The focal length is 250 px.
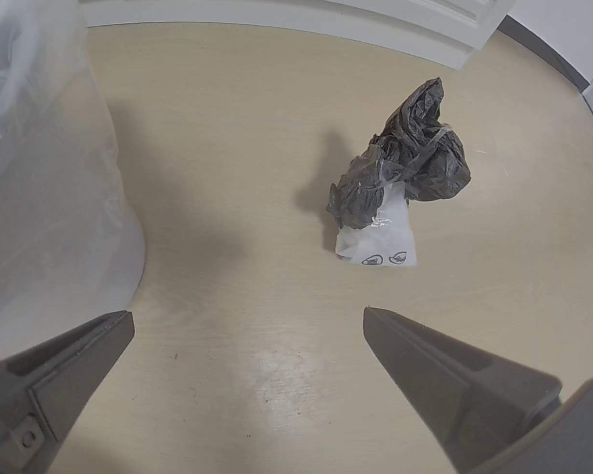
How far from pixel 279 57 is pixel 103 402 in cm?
57.8

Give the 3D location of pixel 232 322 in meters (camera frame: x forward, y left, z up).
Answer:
(0.268, 0.067, -0.095)

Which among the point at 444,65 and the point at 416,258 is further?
the point at 444,65

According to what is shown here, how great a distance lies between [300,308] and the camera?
0.290 metres

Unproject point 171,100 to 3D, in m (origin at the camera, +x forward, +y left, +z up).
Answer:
(0.312, 0.185, 0.206)

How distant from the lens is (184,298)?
260 mm

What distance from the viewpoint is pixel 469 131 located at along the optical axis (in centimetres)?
45.9

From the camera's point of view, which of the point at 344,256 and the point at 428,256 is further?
the point at 428,256

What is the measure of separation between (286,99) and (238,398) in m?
0.410

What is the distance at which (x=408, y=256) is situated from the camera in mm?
303

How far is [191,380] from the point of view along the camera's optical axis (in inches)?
9.53

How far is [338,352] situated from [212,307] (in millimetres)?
152

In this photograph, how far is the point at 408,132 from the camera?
0.208 metres

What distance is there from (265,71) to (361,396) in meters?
0.493

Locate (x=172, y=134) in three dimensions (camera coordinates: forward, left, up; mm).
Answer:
(300, 170, 141)

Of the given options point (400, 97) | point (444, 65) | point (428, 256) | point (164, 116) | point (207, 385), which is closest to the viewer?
point (207, 385)

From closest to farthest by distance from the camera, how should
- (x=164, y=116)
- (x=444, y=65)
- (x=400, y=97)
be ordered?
(x=164, y=116) < (x=400, y=97) < (x=444, y=65)

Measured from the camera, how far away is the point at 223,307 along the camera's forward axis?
26.9 centimetres

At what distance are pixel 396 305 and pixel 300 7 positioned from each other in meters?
0.531

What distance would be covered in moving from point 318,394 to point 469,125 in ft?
1.850

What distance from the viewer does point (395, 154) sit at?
230mm

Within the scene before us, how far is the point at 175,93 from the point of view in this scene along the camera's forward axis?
1.038ft

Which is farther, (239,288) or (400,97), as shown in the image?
(400,97)
